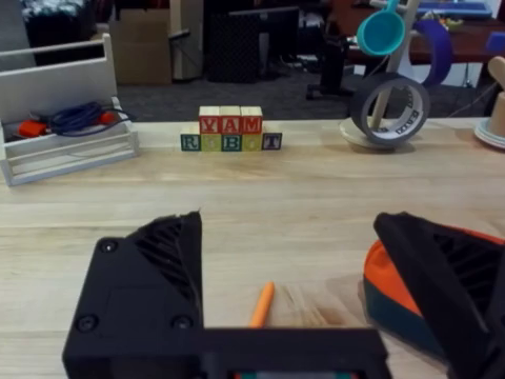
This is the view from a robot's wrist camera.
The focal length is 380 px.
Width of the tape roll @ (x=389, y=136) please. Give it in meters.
~0.101 m
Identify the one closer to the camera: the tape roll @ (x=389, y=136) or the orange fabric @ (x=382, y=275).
The orange fabric
